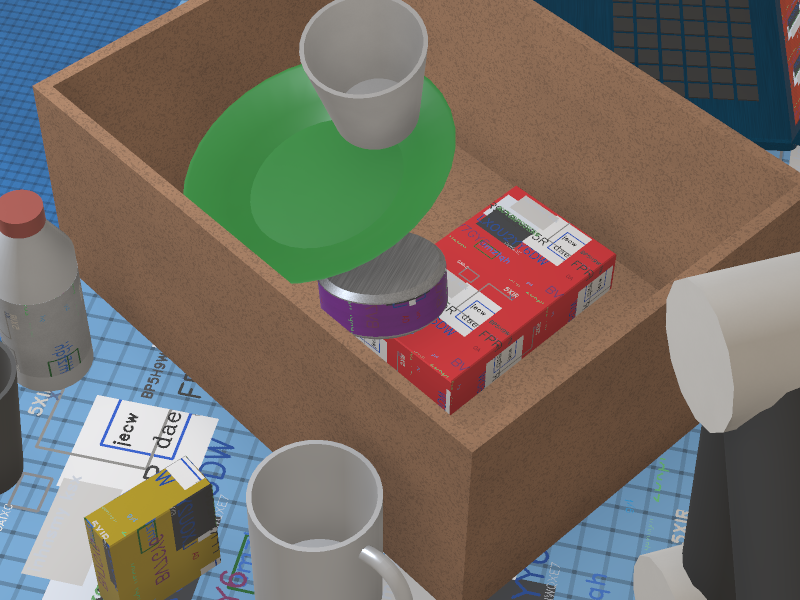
(1) If I'm looking through this camera, how far away is the bottle at (41, 297)?
Solution: About 111.5 cm from the camera.
(2) Looking at this photo, is the box at (155, 535) farther from the camera than the plate at (316, 179)? (Y/N)
Solution: N
(3) Tell me how far into the scene the can at (389, 291) sits, measured from the camera.
Solution: It's roughly 112.6 cm from the lens.
